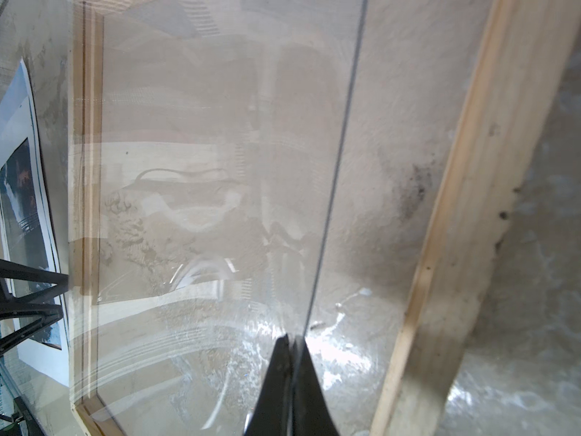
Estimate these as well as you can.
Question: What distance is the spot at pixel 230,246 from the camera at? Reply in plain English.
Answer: Depth: 160 mm.

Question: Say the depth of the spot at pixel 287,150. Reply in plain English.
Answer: 132 mm from the camera.

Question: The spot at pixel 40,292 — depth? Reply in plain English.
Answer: The spot at pixel 40,292 sits about 279 mm away.

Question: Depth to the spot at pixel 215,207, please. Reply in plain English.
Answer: It's roughly 165 mm from the lens.

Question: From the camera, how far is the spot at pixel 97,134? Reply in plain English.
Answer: It's 244 mm away.

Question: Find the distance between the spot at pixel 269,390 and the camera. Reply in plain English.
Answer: I'd say 68 mm.

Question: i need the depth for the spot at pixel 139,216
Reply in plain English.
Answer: Roughly 217 mm from the viewpoint.

